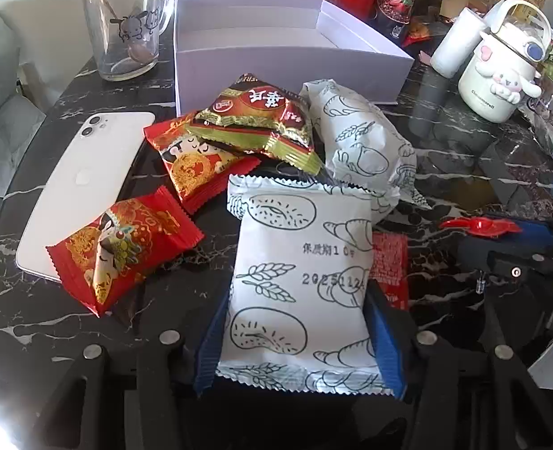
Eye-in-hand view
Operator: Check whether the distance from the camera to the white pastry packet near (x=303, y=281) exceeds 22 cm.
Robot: no
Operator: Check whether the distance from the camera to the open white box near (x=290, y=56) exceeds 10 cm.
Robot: yes
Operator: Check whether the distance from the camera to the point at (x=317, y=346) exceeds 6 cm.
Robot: yes
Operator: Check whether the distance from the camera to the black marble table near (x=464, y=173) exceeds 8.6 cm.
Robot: yes
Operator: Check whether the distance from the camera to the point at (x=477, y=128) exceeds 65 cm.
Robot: no
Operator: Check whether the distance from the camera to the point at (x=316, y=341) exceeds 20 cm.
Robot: no
